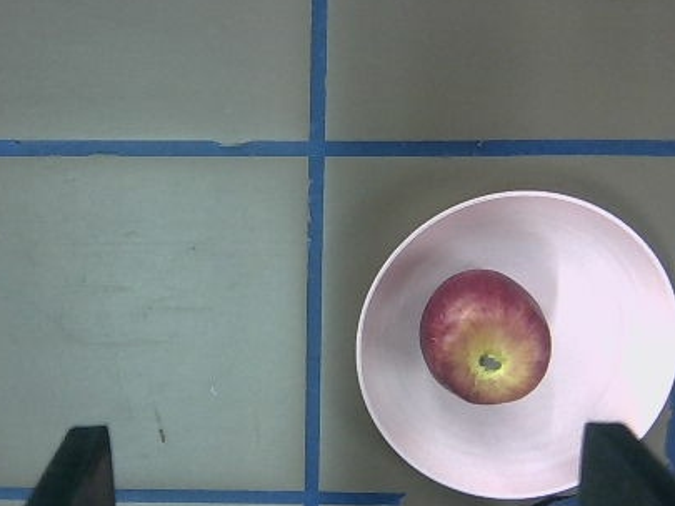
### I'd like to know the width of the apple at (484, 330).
7.1 centimetres

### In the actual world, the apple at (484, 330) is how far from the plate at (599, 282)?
10.8 centimetres

